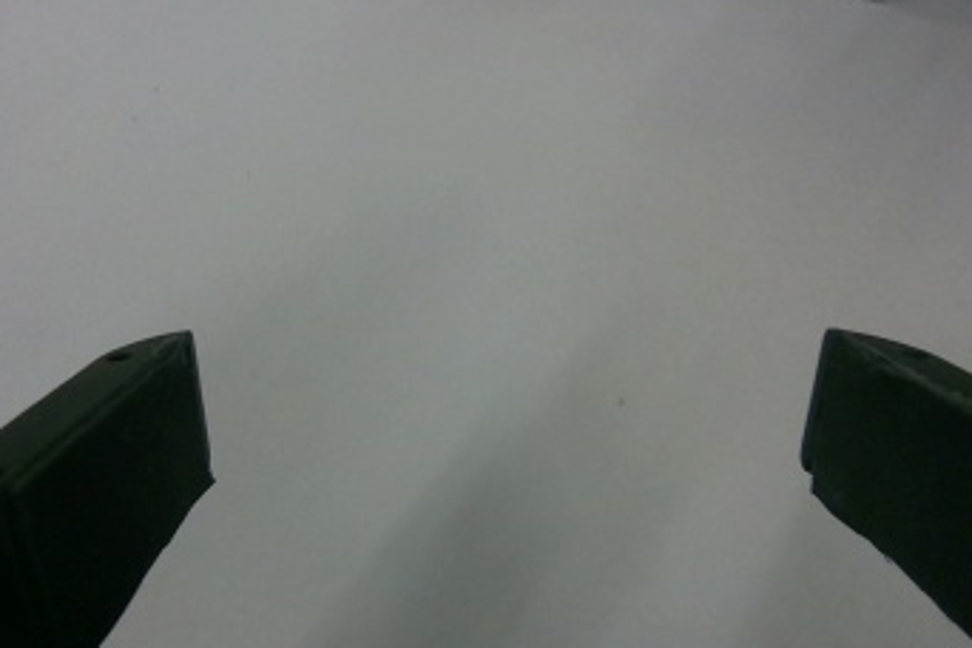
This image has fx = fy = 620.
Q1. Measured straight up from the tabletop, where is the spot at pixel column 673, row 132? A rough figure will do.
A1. 0 centimeters

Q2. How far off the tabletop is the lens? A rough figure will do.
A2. 16 centimeters

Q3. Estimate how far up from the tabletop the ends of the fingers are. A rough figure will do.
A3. 5 centimeters

